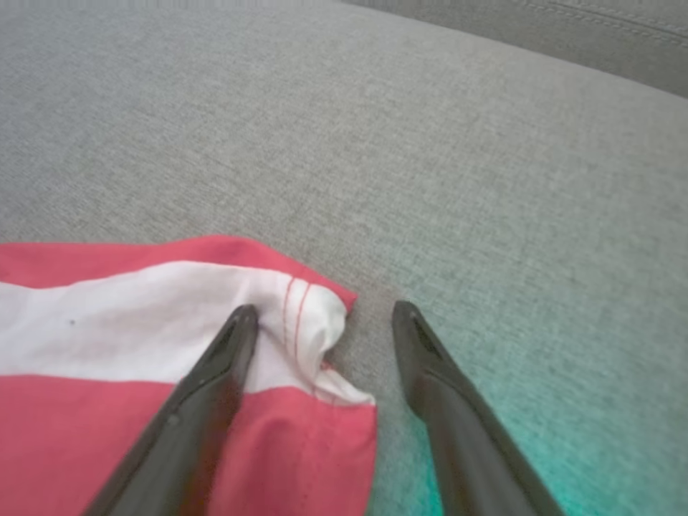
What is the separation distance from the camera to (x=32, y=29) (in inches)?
9.51

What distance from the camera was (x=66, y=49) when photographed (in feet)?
0.720

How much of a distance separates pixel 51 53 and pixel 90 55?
0.115ft

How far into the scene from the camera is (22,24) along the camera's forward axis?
24.9 centimetres

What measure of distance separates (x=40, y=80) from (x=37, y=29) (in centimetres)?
8.0

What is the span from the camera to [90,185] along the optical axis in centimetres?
14.9

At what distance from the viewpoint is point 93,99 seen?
0.185 metres

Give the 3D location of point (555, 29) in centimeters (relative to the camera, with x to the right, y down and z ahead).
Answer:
(16.0, -17.3, 28.6)

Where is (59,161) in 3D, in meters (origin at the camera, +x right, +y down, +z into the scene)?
(-0.134, -0.046, 0.159)

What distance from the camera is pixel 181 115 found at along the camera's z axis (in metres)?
0.170

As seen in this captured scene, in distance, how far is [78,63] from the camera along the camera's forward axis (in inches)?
8.17

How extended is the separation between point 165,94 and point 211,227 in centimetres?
9.8

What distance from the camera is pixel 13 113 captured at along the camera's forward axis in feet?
0.607

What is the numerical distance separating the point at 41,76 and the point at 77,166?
10.1 cm

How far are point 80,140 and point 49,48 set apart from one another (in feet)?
0.383

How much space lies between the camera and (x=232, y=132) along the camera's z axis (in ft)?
0.519

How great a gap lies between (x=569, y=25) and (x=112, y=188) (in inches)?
13.07

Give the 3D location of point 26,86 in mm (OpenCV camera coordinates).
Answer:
(-189, -103, 199)
